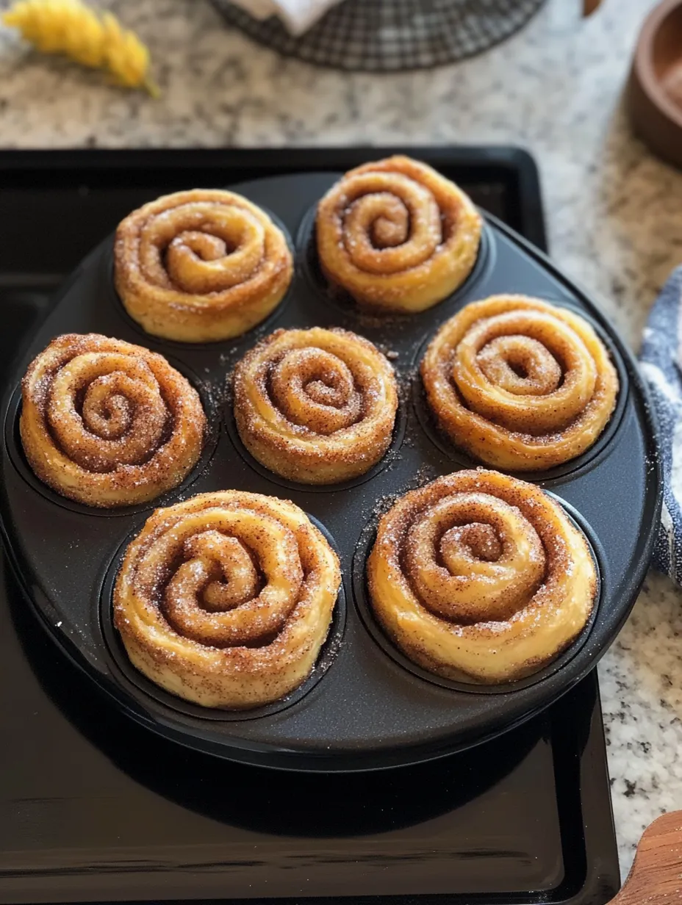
From where the picture was taken, the swirled pastry at (x=226, y=599) is about 48.0 cm away.
From the swirled pastry at (x=226, y=599) to the surface at (x=308, y=192) it is 19.8 cm.
In camera coordinates, the surface at (x=308, y=192) has a depth of 59.3 cm.
Measured from the camera, the surface at (x=184, y=317) is 54.2 cm away.
The straight-line distance between the surface at (x=184, y=317) and the surface at (x=239, y=464) is 6.3 cm.
The camera sees the surface at (x=239, y=464) at a depth of 52.5 cm.
The camera's distance to the surface at (x=103, y=711) comes out to 50.2 cm.
